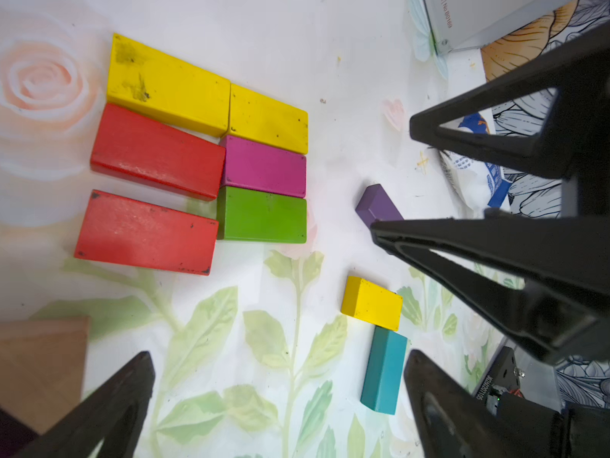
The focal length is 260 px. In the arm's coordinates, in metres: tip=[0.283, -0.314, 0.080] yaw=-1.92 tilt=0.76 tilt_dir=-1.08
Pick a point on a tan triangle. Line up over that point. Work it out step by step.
Tan triangle: pixel (20, 361)
Where the gripper would land: (218, 317)
Error right in the picture ≈ -0.081 m
Error up in the picture ≈ 0.004 m
Picture right, in the arm's axes = (cos(yaw), sin(yaw)) = (cos(-1.92), sin(-1.92)) = (-0.342, -0.940)
Picture up, in the arm's axes = (-sin(yaw), cos(yaw)) = (0.940, -0.342)
Move = error right · picture right + error up · picture up = -0.081 · (-0.342, -0.940) + 0.004 · (0.940, -0.342) = (0.031, 0.075) m
New position = tip + move = (0.283, -0.314) + (0.031, 0.075) = (0.314, -0.239) m
Length of the move = √(0.031² + 0.075²) = 0.081 m
Lined up before moving (within 0.02 m)? 0.081 ≥ 0.02, so no
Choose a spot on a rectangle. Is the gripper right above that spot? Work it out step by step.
Rectangle: pixel (131, 233)
Where the gripper would land: (218, 317)
Error right in the picture ≈ -0.047 m
Error up in the picture ≈ 0.048 m
Picture right, in the arm's axes = (cos(yaw), sin(yaw)) = (cos(-1.92), sin(-1.92)) = (-0.342, -0.940)
Picture up, in the arm's axes = (-sin(yaw), cos(yaw)) = (0.940, -0.342)
Move = error right · picture right + error up · picture up = -0.047 · (-0.342, -0.940) + 0.048 · (0.940, -0.342) = (0.061, 0.028) m
New position = tip + move = (0.283, -0.314) + (0.061, 0.028) = (0.344, -0.286) m
Length of the move = √(0.061² + 0.028²) = 0.067 m
Lined up (within 0.02 m)? 0.067 ≥ 0.02, so no
